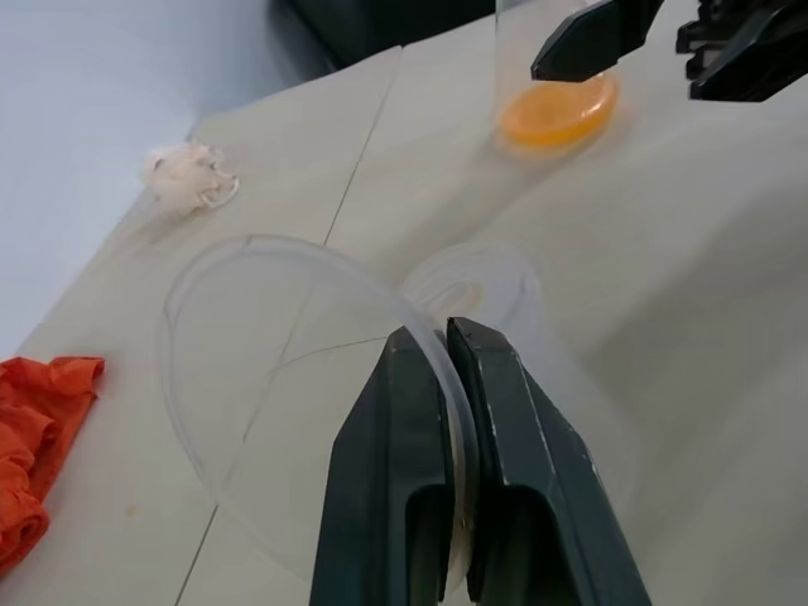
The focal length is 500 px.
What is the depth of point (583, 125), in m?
0.38
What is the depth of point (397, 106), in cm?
57.0
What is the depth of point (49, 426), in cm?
40.5
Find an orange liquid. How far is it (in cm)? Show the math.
Location: (556, 111)
Edge pixels: (499, 123), (614, 109)
Span in pixels = √((614 - 499)² + (123 - 109)²) = 116 px
Actual span ≈ 9.3 cm
Depth = focal length · actual span / span in pixels = 500 · 9.3 / 116 = 40.1 cm
